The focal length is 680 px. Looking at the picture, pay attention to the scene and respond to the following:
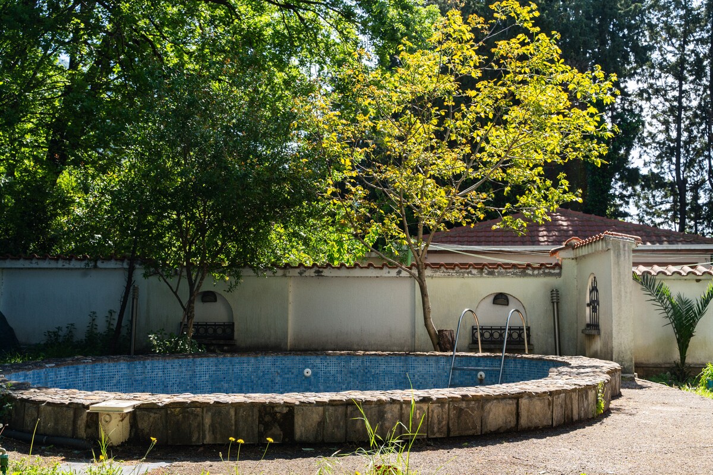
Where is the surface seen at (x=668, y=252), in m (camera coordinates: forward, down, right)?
(20.05, 0.45, 9.22)

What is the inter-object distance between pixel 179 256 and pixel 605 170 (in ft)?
77.5

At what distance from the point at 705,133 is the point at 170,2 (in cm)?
3157

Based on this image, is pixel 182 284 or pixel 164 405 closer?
pixel 164 405

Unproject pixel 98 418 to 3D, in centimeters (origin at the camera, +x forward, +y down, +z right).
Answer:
(573, 154, -218)

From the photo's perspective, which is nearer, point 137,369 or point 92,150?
point 137,369

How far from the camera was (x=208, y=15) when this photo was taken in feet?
58.9

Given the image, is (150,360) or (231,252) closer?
(150,360)

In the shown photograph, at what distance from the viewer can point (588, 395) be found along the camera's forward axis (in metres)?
7.26

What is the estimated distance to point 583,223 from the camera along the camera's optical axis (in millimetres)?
21828

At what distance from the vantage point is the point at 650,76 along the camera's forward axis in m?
37.0

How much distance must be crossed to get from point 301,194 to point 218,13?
7567 mm

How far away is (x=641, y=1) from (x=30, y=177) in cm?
3220

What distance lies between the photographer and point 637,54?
114 feet

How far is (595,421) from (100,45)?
1431 cm

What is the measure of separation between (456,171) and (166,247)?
5.93 meters

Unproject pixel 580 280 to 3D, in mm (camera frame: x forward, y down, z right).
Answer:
(14102, 897, 4657)

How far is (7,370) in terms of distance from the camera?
8492mm

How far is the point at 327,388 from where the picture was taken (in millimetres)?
11500

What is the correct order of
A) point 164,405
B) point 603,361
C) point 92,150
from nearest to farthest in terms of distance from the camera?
point 164,405 → point 603,361 → point 92,150

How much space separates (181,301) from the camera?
49.0 feet

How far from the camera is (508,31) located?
1208 inches

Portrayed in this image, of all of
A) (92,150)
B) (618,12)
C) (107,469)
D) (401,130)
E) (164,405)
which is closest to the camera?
(107,469)
